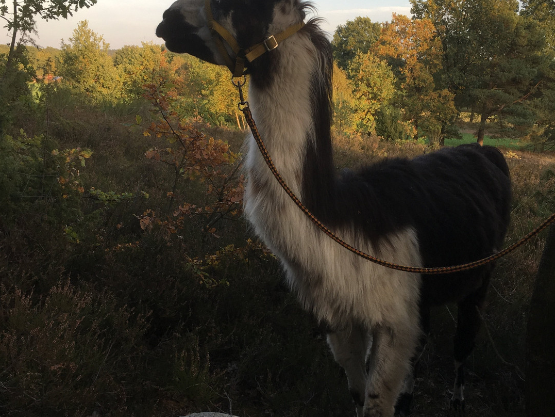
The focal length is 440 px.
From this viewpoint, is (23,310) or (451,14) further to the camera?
(451,14)

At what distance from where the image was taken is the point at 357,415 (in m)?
2.97

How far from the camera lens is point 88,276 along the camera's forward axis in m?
3.71

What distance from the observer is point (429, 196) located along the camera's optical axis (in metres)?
2.87

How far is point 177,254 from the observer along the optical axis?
4.05 m

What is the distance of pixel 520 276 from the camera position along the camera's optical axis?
16.9 feet

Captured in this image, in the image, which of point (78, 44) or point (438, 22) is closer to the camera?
point (78, 44)

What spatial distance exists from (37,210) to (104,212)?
1.60m

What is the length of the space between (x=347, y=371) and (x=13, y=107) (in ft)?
10.5

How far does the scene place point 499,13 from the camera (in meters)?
34.7

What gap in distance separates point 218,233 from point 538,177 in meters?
9.38

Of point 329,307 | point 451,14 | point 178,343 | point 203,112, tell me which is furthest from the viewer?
point 451,14

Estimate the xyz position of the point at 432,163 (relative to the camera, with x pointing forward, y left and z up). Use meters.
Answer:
(3.35, -1.18, 0.34)

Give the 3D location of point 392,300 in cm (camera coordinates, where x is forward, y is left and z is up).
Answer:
(242, -63, -51)

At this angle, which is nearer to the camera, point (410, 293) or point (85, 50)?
point (410, 293)

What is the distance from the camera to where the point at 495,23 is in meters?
35.1

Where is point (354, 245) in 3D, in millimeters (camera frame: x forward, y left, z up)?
(2358, -412, -198)

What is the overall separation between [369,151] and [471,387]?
1192 centimetres

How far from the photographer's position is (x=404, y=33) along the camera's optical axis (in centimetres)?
2933

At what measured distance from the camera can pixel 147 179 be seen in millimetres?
7628

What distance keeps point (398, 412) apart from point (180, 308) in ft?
6.26

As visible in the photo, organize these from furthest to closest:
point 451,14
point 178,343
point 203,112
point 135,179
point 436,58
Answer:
1. point 451,14
2. point 436,58
3. point 203,112
4. point 135,179
5. point 178,343

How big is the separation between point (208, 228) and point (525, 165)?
15.5m
